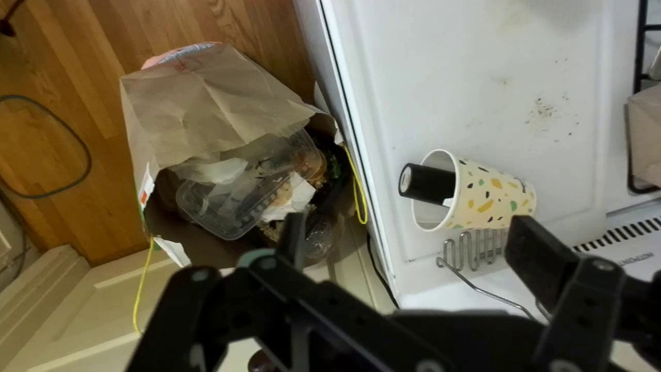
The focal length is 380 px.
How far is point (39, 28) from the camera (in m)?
1.288
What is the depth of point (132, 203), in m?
1.575
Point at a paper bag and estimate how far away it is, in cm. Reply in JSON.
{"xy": [643, 107], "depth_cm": 43.3}
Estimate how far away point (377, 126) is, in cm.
41.7
